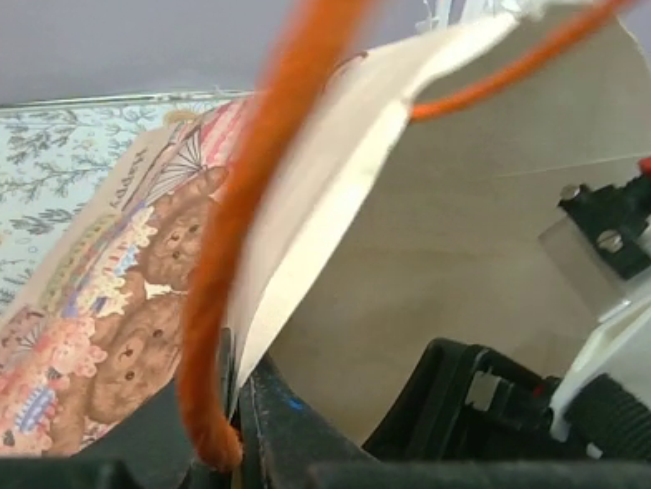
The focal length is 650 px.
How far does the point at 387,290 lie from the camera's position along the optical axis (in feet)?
0.79

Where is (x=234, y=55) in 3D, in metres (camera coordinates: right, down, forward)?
(-0.092, -0.190, 0.658)

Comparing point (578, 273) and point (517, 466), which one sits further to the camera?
point (578, 273)

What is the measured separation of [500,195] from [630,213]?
43 millimetres

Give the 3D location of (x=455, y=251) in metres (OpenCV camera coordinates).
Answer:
(0.046, 0.003, 0.239)

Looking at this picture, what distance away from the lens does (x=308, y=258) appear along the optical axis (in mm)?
127

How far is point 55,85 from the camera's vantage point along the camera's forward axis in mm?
595

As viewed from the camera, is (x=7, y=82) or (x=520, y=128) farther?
(x=7, y=82)

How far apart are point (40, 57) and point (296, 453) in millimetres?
587

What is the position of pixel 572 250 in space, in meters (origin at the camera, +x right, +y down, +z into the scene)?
(0.076, 0.002, 0.214)

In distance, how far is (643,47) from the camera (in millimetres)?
532

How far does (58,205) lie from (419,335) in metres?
0.36

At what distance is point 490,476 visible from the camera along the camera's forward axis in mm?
34

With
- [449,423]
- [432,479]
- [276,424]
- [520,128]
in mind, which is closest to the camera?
[432,479]

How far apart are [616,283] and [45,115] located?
1.693ft

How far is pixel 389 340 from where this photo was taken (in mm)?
247

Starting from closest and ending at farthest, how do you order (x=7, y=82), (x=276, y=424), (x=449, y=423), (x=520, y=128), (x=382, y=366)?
(x=276, y=424)
(x=449, y=423)
(x=520, y=128)
(x=382, y=366)
(x=7, y=82)

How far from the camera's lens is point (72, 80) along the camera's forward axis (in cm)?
60.0

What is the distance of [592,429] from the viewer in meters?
0.19

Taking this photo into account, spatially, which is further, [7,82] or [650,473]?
[7,82]

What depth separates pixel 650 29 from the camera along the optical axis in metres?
0.53

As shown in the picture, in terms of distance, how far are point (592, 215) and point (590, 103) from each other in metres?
0.03
